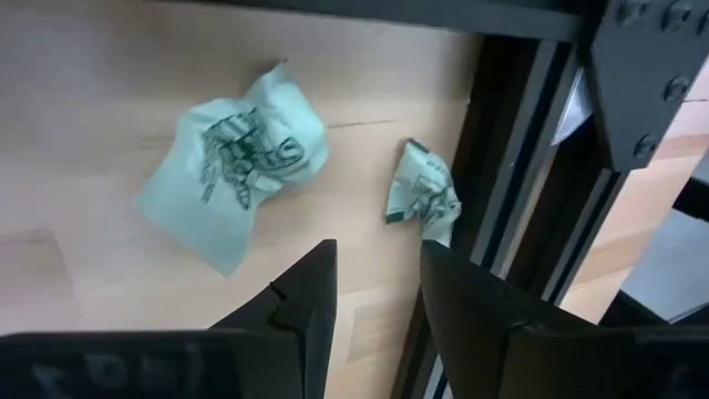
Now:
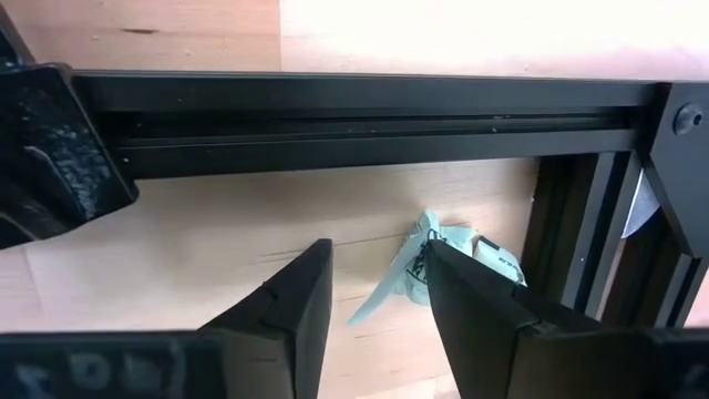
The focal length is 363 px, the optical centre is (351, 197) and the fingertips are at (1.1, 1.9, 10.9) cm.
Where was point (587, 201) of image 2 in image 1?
[522, 99]
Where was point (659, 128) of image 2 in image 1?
[605, 15]
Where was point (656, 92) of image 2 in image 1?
out of view
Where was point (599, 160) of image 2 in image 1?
[539, 50]
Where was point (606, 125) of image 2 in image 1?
[552, 5]
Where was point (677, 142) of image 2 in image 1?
[619, 36]
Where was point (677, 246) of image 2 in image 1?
[600, 160]
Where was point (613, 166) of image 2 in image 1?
[553, 59]
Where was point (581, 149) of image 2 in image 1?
[524, 31]
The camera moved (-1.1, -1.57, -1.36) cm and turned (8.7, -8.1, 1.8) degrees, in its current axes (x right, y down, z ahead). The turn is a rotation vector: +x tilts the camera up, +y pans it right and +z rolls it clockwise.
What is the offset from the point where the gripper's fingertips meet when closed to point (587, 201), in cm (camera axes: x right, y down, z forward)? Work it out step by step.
Match in image 1: (522, 99)
Lens distortion: small
Without the rotation = (522, 99) rotated by (-8.7, 8.1, -1.8) degrees = (580, 145)
Parallax in y = 145 - 201 = -56 px
Pixels from centre = 145 - 197 = -52 px
Depth = (focal length * move down - pixels from centre * move ahead) / parallax = (363 * (-1.57) - (-52) * (-1.36)) / (-56) = (-569.91 - 70.72) / (-56) = -640.63 / (-56) = 11.4 cm
Right of the camera = (x - centre x) * depth / focal length = (587 - 351) * 11.4 / 363 = 7.4 cm
Down from the camera = (y - centre y) * depth / focal length = (201 - 197) * 11.4 / 363 = 0.1 cm
Offset = (right, down, depth) - fingertips = (7.4, 0.1, 11.4) - (1.1, 1.9, 10.9) = (6.3, -1.8, 0.5) cm
Would closing now pinch that exact spot? no
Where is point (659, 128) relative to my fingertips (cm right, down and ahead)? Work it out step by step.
Match in image 1: (605, 15)
Lens distortion: small
Without the rotation = (605, 15) rotated by (-8.7, 8.1, -1.8) degrees = (663, 55)
Parallax in y = 55 - 128 = -73 px
Pixels from centre = 55 - 197 = -142 px
Depth = (focal length * move down - pixels from centre * move ahead) / parallax = (363 * (-1.57) - (-142) * (-1.36)) / (-73) = (-569.91 - 193.12) / (-73) = -763.03 / (-73) = 10.5 cm
Right of the camera ≈ 9.1 cm
Down from the camera ≈ -2.0 cm
Offset = (right, down, depth) - fingertips = (9.1, -2.0, 10.5) - (1.1, 1.9, 10.9) = (8.0, -3.9, -0.4) cm
Would closing now pinch that exact spot? no
